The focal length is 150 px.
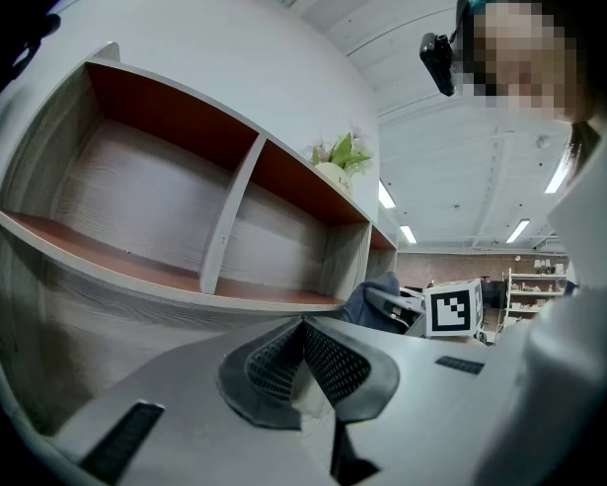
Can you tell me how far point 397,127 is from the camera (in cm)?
129.8

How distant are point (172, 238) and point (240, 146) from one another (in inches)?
7.39

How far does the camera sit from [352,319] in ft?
0.854

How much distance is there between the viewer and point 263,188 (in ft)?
1.027

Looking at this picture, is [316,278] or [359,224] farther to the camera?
[316,278]

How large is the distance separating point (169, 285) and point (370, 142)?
39.95 inches

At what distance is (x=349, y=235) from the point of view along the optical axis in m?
0.395

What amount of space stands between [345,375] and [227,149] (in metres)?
0.300

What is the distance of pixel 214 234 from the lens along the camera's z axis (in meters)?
0.170

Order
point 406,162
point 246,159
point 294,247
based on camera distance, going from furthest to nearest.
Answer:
1. point 406,162
2. point 294,247
3. point 246,159

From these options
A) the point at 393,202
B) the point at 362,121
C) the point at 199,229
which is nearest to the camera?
the point at 199,229

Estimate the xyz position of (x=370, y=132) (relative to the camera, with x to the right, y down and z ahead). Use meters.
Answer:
(0.410, -0.676, 0.746)

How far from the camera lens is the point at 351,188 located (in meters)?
0.333

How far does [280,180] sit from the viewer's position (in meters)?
0.270

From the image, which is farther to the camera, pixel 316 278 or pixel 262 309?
pixel 316 278

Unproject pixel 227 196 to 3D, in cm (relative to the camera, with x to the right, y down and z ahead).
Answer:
(-10.2, -6.4, 18.4)

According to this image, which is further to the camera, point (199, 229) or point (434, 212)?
point (434, 212)

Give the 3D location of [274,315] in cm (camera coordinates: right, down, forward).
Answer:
(-6.6, 16.8, 32.0)

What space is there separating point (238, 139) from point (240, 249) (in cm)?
19.4

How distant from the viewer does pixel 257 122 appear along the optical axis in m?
0.299

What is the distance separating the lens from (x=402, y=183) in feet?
6.903

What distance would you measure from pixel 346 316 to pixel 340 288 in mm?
102

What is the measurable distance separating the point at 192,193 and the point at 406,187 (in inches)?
112.83
